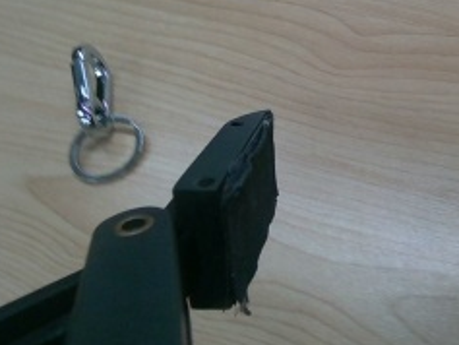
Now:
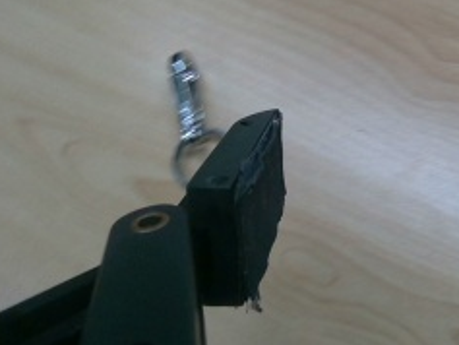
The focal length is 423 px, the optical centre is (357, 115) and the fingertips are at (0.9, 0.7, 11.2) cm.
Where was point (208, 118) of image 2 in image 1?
[113, 110]
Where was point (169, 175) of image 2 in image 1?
[67, 170]
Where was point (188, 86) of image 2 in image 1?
[94, 78]
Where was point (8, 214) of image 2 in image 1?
out of view
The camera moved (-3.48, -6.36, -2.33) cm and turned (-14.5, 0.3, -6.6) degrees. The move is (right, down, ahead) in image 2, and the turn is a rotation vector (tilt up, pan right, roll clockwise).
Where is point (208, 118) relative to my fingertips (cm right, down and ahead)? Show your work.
Match in image 1: (113, 110)
Lens distortion: small
With the camera's turn undone = (113, 110) rotated by (14.5, -0.3, 6.6) degrees = (108, -30)
Parallax in y = -30 - 118 = -148 px
Pixels from centre = -30 - 115 = -145 px
Depth = (focal length · move down - pixels from centre · move ahead) / parallax = (423 · (-6.36) - (-145) · (-2.33)) / (-148) = (-2690.28 - 337.85) / (-148) = -3028.13 / (-148) = 20.5 cm
Right of the camera = (x - centre x) · depth / focal length = (208 - 357) · 20.5 / 423 = -7.2 cm
Down from the camera = (y - centre y) · depth / focal length = (118 - 115) · 20.5 / 423 = 0.1 cm
Offset = (right, down, depth) - fingertips = (-7.2, 0.1, 20.5) - (0.9, 0.7, 11.2) = (-8.1, -0.6, 9.3) cm
If I closed now, would that point be between the fingertips? no
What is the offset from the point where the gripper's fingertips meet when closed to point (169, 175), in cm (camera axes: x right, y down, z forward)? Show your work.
Match in image 1: (67, 170)
Lens distortion: small
With the camera's turn undone = (67, 170) rotated by (14.5, -0.3, 6.6) degrees = (63, 28)
Parallax in y = 28 - 175 = -147 px
Pixels from centre = 28 - 115 = -87 px
Depth = (focal length · move down - pixels from centre · move ahead) / parallax = (423 · (-6.36) - (-87) · (-2.33)) / (-147) = (-2690.28 - 202.71) / (-147) = -2892.99 / (-147) = 19.7 cm
Right of the camera = (x - centre x) · depth / focal length = (169 - 357) · 19.7 / 423 = -8.8 cm
Down from the camera = (y - centre y) · depth / focal length = (175 - 115) · 19.7 / 423 = 2.8 cm
Offset = (right, down, depth) - fingertips = (-8.8, 2.8, 19.7) - (0.9, 0.7, 11.2) = (-9.7, 2.1, 8.5) cm
If I closed now, would that point be between the fingertips? no
